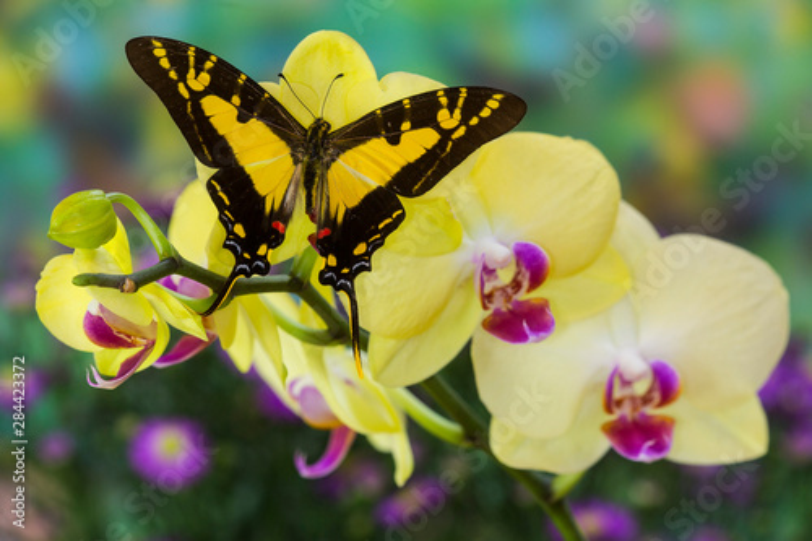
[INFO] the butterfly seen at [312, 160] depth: 24.9 centimetres
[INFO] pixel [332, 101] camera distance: 25.9 centimetres
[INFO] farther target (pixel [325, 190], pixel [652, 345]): Pixel [652, 345]
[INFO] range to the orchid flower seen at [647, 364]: 30.8 centimetres
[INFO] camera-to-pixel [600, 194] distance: 27.6 centimetres
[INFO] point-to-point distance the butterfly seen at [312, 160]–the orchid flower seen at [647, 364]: 10.0 centimetres
